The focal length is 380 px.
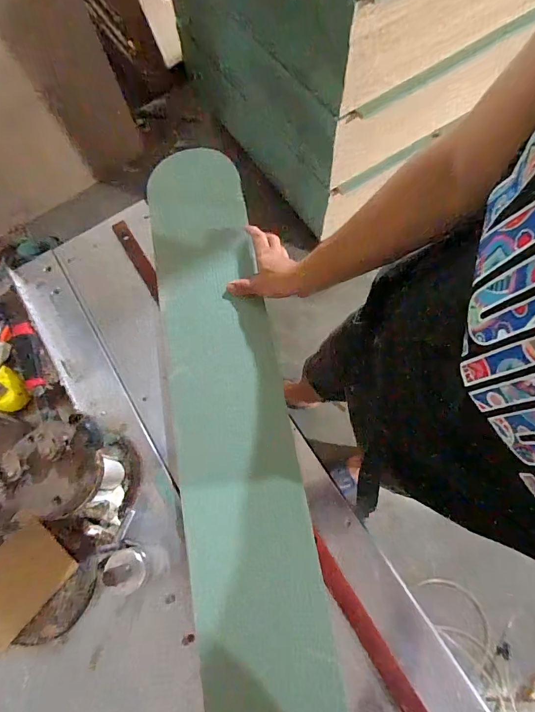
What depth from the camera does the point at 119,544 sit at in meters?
0.530

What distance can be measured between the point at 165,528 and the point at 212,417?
197mm

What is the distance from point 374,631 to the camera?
52.6 centimetres

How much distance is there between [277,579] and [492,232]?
1.728ft

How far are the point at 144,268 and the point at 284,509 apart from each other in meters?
0.529

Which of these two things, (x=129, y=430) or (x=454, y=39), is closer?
(x=129, y=430)

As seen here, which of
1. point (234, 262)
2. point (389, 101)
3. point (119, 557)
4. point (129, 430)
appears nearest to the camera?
point (119, 557)

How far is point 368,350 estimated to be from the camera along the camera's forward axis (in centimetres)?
59.7

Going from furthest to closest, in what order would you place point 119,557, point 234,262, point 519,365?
point 234,262 > point 119,557 > point 519,365

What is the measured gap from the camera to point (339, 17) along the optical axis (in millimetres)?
985

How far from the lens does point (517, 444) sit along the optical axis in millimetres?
273

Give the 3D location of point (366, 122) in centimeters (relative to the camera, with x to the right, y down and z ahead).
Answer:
(28.6, -68.3, 122.6)

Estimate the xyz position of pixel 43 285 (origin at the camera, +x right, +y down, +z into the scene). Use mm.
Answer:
(-452, -136, 757)

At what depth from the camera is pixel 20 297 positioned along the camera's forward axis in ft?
2.308

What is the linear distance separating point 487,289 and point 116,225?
0.748 meters

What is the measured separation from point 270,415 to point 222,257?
0.314 meters

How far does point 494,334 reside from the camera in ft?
0.844

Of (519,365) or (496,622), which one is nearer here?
(519,365)

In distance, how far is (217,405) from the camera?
2.196ft

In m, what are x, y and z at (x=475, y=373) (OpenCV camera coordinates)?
(0.147, 0.015, 0.279)

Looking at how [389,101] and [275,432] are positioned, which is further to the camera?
[389,101]

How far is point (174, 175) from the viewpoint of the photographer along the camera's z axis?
865 mm

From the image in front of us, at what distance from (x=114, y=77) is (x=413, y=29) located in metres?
1.091
